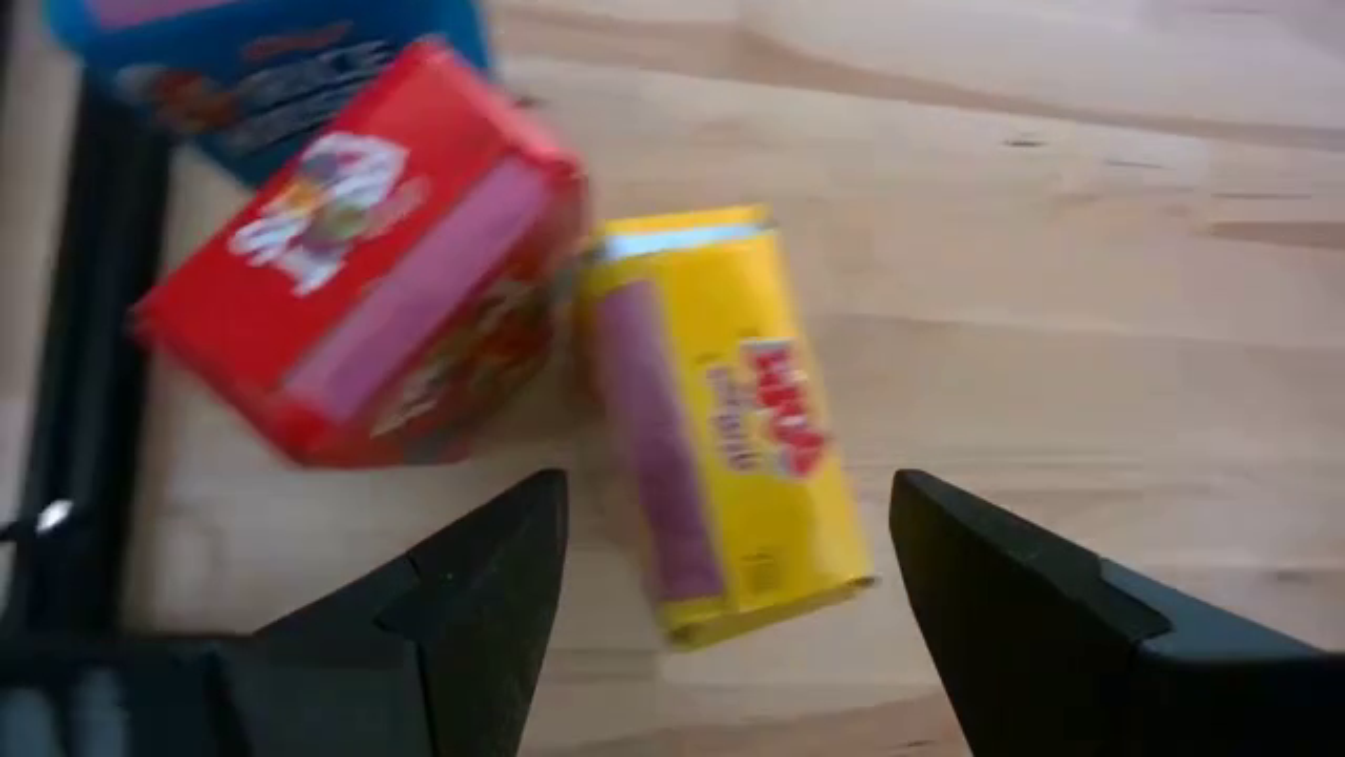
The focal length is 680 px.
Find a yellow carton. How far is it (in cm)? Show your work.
Location: (702, 366)
Endpoints: (660, 218), (774, 620)
Span in the image = √((774 - 660)² + (620 - 218)²) = 418 px
Physical span ≈ 7.5 cm
Distance = focal length · physical span / span in the image = 680 · 7.5 / 418 = 12.2 cm
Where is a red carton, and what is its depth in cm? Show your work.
Location: (352, 312)
Endpoints: (258, 426), (530, 123)
Span in the image = √((530 - 258)² + (426 - 123)²) = 407 px
Physical span ≈ 7.1 cm
Distance = focal length · physical span / span in the image = 680 · 7.1 / 407 = 11.9 cm
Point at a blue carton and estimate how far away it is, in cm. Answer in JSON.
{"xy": [240, 72], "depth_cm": 13.7}
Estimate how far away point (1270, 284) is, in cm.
28.8
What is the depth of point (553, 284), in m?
0.170
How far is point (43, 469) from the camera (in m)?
0.205
